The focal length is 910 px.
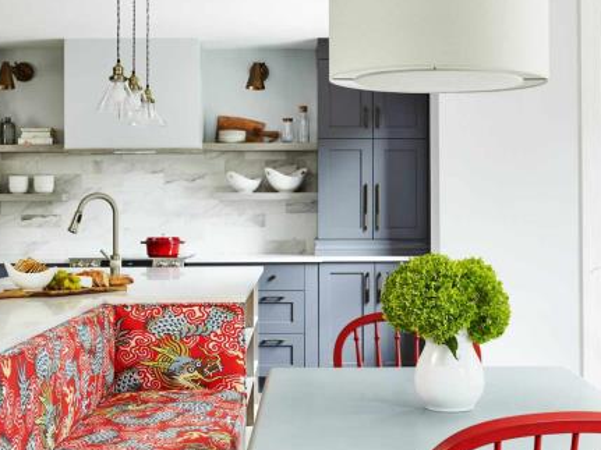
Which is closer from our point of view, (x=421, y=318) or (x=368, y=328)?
(x=421, y=318)

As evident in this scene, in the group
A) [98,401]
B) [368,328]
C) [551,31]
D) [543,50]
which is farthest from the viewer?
[368,328]

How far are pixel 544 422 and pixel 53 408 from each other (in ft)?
5.59

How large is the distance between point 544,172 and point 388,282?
2.32m

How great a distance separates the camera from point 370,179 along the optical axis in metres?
6.47

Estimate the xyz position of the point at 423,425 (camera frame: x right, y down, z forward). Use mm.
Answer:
(269, 439, 1965)

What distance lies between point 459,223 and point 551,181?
465 mm

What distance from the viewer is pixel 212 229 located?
6956 mm

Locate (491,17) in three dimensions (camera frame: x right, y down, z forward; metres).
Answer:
(0.39, -0.42, 1.83)

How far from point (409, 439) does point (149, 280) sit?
259 centimetres

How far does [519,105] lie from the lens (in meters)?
4.19

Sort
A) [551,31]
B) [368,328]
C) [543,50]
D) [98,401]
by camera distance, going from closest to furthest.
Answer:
1. [543,50]
2. [98,401]
3. [551,31]
4. [368,328]

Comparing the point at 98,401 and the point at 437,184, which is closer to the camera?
the point at 98,401

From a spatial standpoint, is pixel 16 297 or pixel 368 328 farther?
pixel 368 328

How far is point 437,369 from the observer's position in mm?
2060

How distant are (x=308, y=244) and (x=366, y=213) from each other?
653 millimetres

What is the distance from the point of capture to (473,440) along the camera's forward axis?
4.68 feet

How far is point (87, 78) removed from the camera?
653cm

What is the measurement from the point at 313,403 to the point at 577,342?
7.60 feet

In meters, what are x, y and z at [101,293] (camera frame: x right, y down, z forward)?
(-0.80, 0.28, 3.67)

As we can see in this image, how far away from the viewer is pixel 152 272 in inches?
191

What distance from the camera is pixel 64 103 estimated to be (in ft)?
21.5

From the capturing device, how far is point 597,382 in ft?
13.5
